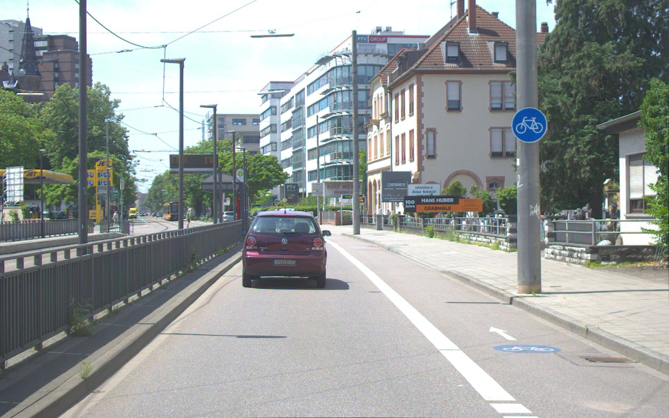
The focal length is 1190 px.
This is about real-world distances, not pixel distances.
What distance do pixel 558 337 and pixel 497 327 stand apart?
4.03ft

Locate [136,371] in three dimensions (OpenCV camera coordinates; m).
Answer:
(-1.86, 1.58, 11.36)

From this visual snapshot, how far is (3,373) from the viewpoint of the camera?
32.3 feet

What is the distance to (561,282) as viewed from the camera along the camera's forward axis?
24022 millimetres

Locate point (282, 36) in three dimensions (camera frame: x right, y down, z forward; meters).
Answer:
(-1.92, -6.53, 46.55)

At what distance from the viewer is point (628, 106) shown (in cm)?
4526

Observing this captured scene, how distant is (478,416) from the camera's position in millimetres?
8939

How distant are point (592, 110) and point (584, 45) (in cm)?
266

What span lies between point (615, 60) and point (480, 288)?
22.9 metres

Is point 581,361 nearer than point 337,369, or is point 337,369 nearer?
point 337,369

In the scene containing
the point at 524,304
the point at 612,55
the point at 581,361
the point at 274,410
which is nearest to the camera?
the point at 274,410

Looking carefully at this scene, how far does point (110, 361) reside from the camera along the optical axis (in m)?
11.2

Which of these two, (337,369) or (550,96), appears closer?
(337,369)

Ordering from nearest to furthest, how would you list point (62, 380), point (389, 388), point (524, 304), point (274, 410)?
point (274, 410), point (62, 380), point (389, 388), point (524, 304)

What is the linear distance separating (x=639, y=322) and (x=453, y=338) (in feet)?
8.99

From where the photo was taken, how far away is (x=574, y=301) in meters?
19.3

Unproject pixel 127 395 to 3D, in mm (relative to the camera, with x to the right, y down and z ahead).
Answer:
(-1667, 1537, 9705)

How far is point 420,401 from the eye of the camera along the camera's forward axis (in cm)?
976

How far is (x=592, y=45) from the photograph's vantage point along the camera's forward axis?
46420 mm

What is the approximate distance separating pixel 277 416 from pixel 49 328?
11.2 ft

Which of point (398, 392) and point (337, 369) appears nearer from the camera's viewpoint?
point (398, 392)

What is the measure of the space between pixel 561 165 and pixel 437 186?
28296 millimetres

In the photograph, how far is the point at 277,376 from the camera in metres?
11.1
